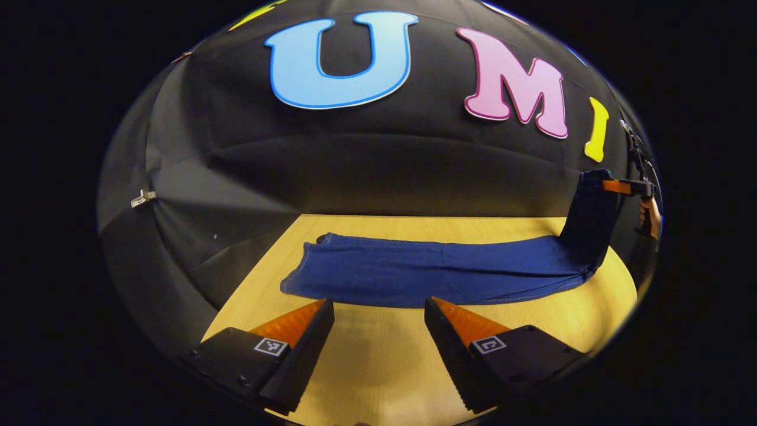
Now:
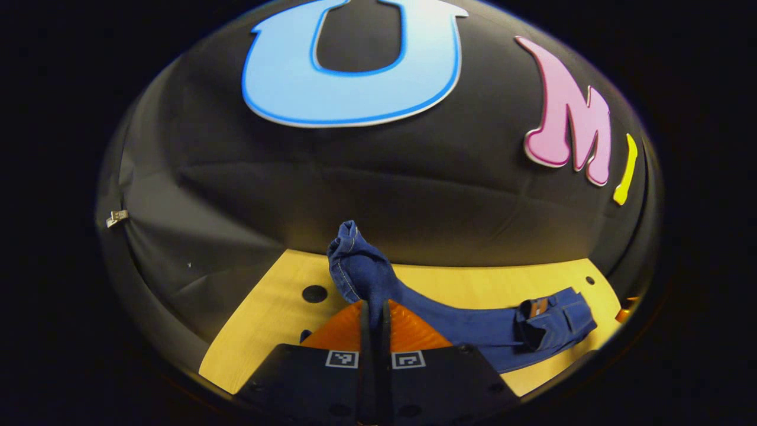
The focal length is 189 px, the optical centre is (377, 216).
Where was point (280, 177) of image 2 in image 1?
[298, 147]
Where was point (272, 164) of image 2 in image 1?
[293, 138]
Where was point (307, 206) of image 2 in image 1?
[318, 167]
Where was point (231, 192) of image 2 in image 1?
[260, 164]
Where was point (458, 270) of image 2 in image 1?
[446, 221]
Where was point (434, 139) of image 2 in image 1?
[397, 110]
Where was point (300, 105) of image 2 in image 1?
[311, 98]
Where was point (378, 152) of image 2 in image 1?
[363, 122]
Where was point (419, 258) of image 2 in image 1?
[409, 208]
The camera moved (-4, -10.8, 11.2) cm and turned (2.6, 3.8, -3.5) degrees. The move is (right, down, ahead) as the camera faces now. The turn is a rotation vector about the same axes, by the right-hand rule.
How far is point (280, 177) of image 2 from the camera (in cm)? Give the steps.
In image 1: (298, 147)
Lens distortion: too large to triangulate
Depth: about 27.5 cm
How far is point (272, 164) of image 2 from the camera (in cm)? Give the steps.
In image 1: (293, 138)
Lens distortion: too large to triangulate
Depth: about 25.7 cm
